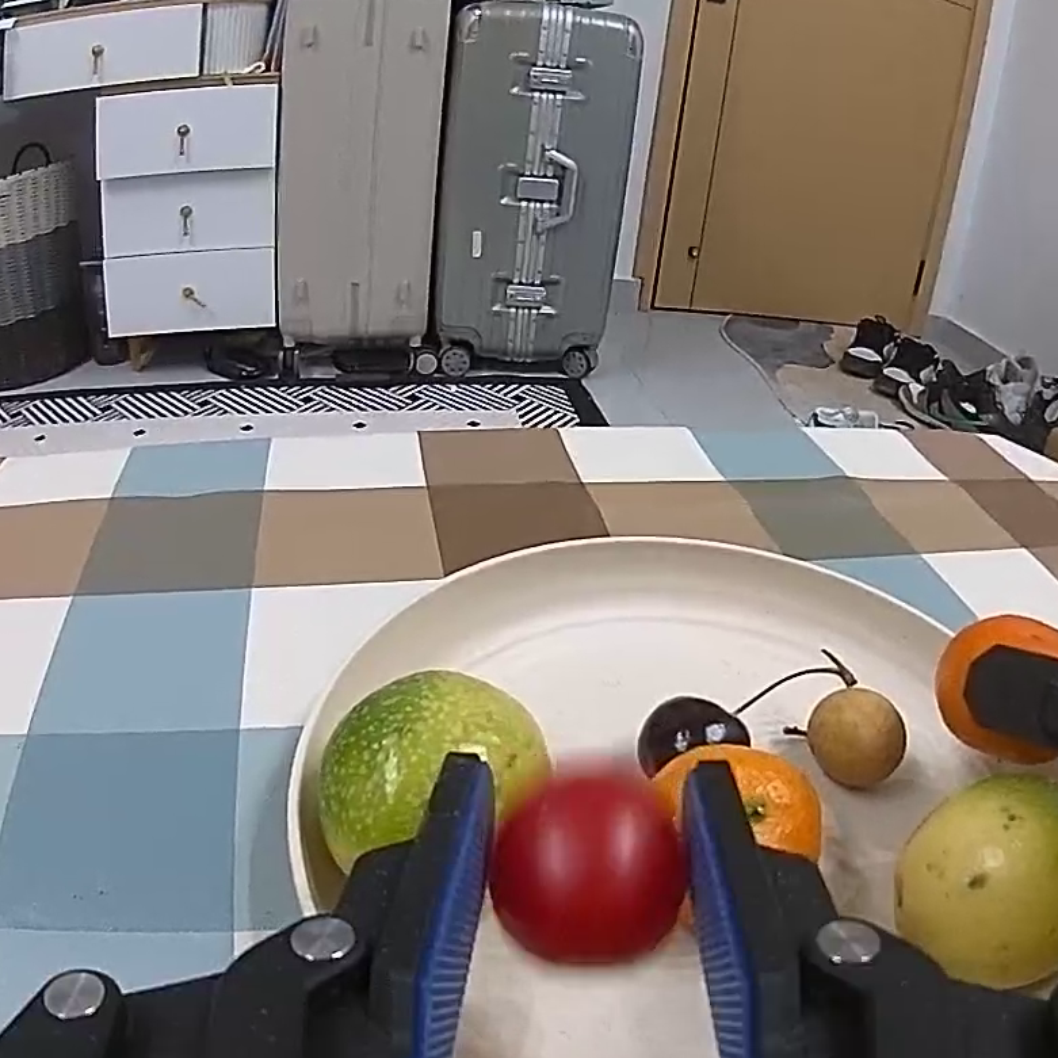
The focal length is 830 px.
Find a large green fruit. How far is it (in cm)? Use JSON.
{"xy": [382, 757], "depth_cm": 14.7}
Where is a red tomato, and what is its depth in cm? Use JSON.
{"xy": [585, 862], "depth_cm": 10.1}
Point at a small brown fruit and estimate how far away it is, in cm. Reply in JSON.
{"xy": [856, 733], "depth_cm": 20.6}
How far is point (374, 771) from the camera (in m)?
0.146
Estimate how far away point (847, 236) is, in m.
2.160
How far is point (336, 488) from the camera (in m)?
0.320
